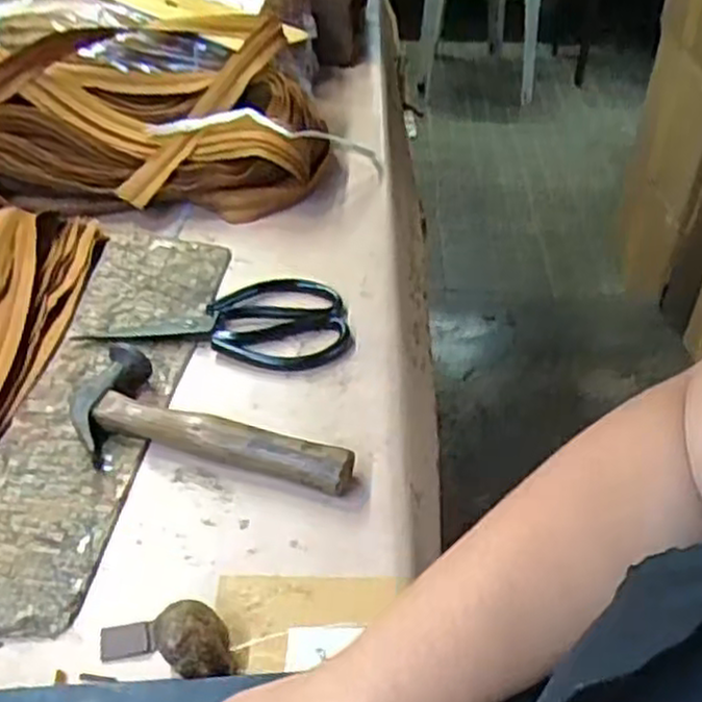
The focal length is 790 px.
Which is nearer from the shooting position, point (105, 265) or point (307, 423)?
point (307, 423)

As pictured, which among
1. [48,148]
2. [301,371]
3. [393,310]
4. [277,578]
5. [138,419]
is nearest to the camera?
[277,578]

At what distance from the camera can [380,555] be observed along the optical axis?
0.485 meters

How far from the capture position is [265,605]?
1.499 ft

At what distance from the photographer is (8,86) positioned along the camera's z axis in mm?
775

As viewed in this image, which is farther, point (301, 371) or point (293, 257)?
point (293, 257)

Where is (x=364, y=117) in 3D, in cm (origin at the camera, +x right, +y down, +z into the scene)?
(1.8, -27.1, 97.7)

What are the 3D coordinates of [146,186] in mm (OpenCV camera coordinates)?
(-184, -144, 751)

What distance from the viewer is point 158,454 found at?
0.547 metres

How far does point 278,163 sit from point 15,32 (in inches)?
11.92

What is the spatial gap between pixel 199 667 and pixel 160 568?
3.51 inches

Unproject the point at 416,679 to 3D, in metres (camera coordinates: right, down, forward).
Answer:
(0.027, 0.137, 0.312)

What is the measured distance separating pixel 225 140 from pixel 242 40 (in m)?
0.126

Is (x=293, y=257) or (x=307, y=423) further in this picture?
(x=293, y=257)

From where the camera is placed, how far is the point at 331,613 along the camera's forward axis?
0.452 m

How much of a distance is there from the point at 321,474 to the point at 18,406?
0.762 ft

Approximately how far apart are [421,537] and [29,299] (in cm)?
36.2

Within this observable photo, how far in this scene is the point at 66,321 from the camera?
64.1 cm

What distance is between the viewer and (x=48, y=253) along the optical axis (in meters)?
0.686

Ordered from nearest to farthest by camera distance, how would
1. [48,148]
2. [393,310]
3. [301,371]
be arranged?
[301,371] < [393,310] < [48,148]

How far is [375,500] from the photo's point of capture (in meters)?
0.520

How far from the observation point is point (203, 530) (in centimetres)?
49.7

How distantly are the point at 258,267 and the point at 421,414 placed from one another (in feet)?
0.687
